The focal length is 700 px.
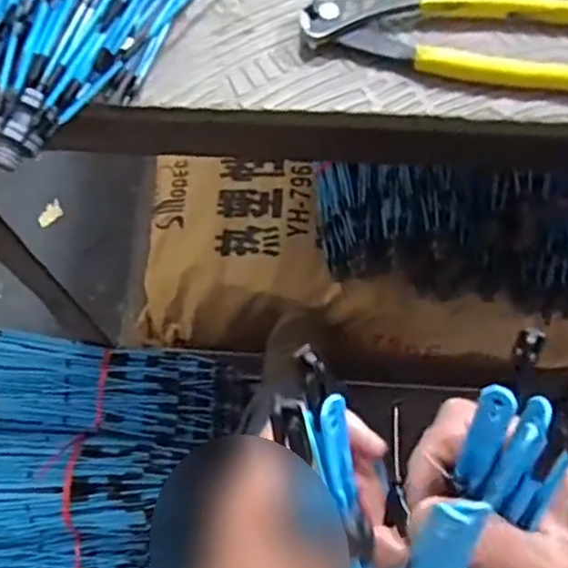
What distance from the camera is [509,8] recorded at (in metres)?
0.37

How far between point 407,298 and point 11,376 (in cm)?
50.0

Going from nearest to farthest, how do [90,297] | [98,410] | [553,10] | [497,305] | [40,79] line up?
[40,79] → [553,10] → [98,410] → [497,305] → [90,297]

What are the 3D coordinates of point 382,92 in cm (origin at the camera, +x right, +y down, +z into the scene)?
(5.1, -9.8, 36.6)

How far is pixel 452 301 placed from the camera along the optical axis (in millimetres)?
940

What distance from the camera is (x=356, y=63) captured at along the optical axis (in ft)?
1.23

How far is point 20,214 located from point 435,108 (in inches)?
37.28

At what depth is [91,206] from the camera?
120.3cm

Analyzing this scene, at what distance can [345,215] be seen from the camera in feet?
2.85

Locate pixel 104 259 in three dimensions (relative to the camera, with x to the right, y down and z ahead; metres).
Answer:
(-0.302, -0.039, 1.173)

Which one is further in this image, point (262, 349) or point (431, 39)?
point (262, 349)

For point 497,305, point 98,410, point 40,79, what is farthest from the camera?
point 497,305

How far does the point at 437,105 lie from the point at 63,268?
912 millimetres

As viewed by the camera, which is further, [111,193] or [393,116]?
[111,193]

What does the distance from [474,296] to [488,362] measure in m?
0.10

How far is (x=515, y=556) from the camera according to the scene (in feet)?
0.73

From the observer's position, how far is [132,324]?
3.205 ft

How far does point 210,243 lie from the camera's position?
95.4cm

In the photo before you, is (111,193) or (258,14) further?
(111,193)

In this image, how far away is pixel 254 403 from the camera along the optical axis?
919 millimetres

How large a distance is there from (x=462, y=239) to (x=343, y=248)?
5.92 inches

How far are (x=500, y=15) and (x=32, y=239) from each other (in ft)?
3.11

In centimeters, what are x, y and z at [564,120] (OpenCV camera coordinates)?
(14.3, -8.2, 36.0)
